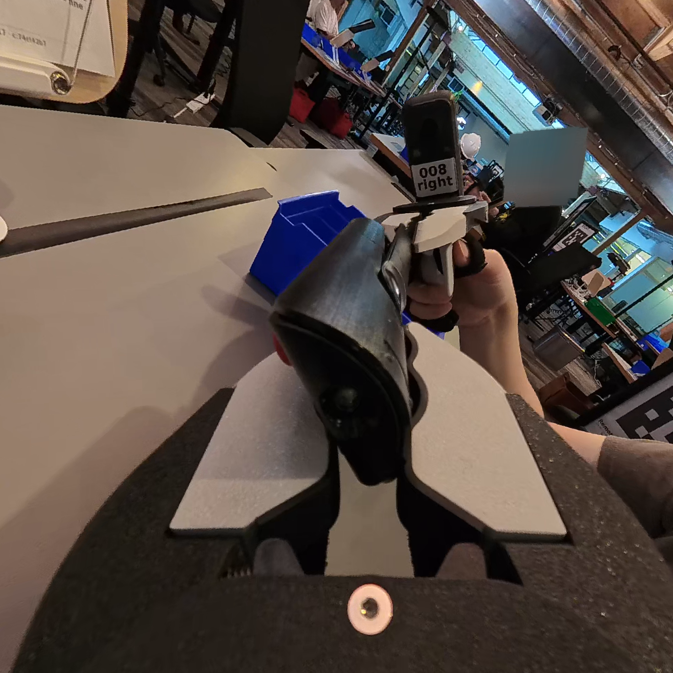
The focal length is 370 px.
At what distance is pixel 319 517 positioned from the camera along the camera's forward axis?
71mm

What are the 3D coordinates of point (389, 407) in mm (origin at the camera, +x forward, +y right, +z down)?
(68, 10, 14)

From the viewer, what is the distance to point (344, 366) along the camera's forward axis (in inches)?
2.55

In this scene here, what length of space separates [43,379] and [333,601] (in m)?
0.285

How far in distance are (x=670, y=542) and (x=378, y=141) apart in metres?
1.897

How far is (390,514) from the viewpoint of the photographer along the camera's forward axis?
13.69 inches

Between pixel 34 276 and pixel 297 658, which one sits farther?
pixel 34 276

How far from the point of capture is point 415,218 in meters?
0.278

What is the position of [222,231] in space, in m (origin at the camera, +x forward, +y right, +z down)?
(0.516, -0.147, -0.137)

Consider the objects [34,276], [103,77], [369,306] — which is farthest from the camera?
[34,276]

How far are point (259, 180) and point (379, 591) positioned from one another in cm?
75.8

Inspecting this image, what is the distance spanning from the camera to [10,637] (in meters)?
0.177

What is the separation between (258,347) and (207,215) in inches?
9.01

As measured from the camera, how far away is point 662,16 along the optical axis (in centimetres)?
414.3

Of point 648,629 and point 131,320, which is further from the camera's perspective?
point 131,320

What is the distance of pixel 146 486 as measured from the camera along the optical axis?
72mm

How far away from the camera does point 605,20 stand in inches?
175.09

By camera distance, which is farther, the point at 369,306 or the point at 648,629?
the point at 369,306

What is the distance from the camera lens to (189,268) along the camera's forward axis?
1.396 feet

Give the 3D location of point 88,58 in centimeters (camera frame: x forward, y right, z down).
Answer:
(26.9, -16.0, -18.1)

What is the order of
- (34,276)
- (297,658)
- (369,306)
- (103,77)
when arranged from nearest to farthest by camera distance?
(297,658)
(369,306)
(103,77)
(34,276)

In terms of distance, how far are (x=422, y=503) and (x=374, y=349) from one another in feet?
0.102

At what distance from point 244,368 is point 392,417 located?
12.45 inches
